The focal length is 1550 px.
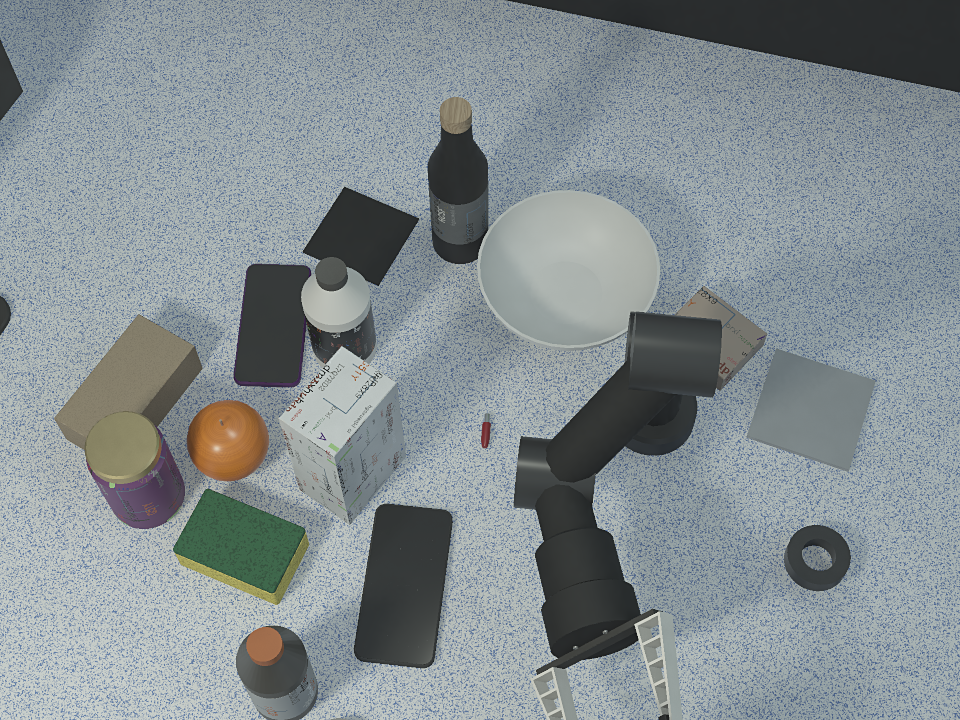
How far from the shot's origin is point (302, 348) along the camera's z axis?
1587 mm

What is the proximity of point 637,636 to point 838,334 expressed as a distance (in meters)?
0.44

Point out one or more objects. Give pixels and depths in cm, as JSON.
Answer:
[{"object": "box", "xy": [345, 434], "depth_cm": 136.8}]

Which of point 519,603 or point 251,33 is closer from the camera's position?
point 519,603

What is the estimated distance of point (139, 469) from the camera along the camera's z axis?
1.40 metres

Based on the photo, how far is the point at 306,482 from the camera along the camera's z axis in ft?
4.87

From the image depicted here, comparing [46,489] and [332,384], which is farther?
[46,489]

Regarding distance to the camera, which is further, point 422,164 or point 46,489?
point 422,164

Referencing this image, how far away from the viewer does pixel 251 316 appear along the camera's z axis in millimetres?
1604

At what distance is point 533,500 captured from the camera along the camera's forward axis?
1.40 m

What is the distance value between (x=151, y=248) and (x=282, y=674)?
1.774 feet

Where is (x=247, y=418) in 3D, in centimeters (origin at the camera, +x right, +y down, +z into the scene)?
(-22.3, 5.6, 148.6)

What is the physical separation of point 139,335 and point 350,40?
0.46 meters

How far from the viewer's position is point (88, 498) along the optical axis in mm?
1522

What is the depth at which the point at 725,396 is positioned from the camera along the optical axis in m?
1.57

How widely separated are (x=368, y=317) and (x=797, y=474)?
1.473 ft

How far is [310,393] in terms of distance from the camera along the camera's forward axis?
4.548ft

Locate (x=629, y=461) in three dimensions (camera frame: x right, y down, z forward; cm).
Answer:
(14.8, 10.0, 153.5)
